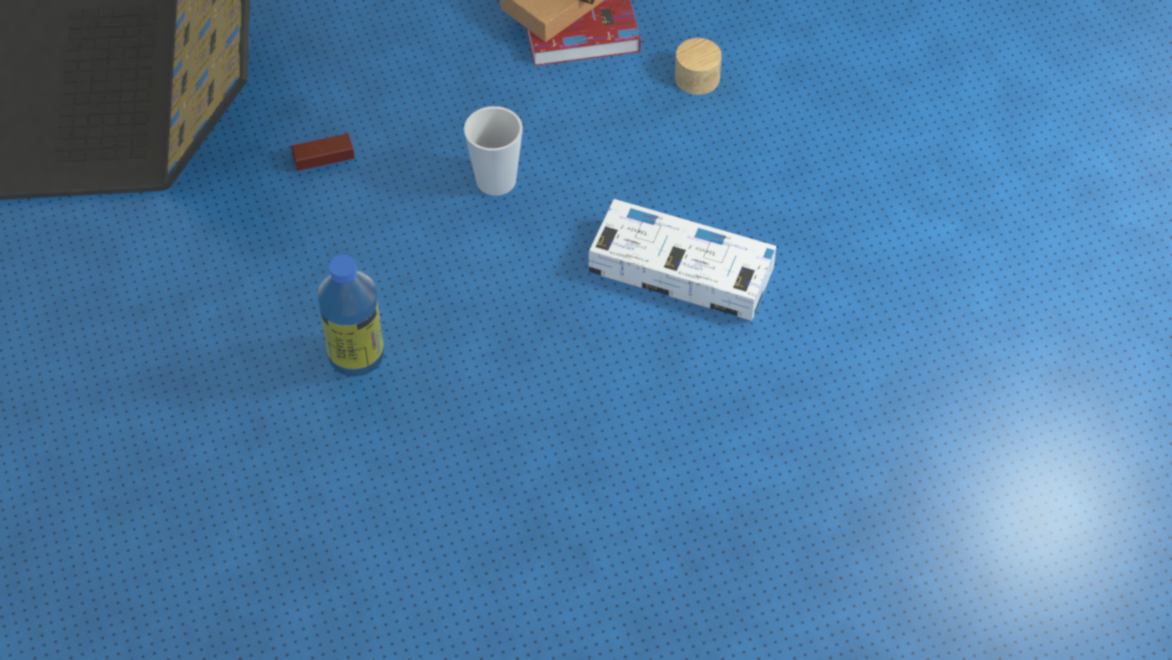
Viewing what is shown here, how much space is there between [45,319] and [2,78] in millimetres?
389

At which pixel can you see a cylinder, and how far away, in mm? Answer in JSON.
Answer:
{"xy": [697, 66], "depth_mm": 2653}

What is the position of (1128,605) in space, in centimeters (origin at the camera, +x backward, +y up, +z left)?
(-225.1, -29.6, -58.3)

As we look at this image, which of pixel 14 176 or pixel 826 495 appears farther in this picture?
pixel 14 176

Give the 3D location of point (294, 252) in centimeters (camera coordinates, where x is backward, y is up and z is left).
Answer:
(-253.3, 9.4, 35.2)

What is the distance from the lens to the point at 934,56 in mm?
2722

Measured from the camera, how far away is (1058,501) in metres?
2.328

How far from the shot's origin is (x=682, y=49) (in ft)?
8.759

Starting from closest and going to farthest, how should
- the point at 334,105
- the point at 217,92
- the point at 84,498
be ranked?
1. the point at 84,498
2. the point at 217,92
3. the point at 334,105

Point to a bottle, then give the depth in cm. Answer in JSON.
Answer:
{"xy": [351, 318], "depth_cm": 233.6}

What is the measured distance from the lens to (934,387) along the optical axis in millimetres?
2417

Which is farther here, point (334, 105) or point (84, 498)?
point (334, 105)

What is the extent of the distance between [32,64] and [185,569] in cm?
78.6

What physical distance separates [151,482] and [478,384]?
0.385 metres

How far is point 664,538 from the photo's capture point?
2.300 metres

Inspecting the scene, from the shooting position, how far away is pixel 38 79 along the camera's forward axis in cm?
268.2

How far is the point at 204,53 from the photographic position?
2.586 metres

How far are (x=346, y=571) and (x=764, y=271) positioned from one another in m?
0.604

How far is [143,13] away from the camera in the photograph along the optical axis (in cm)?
274.9
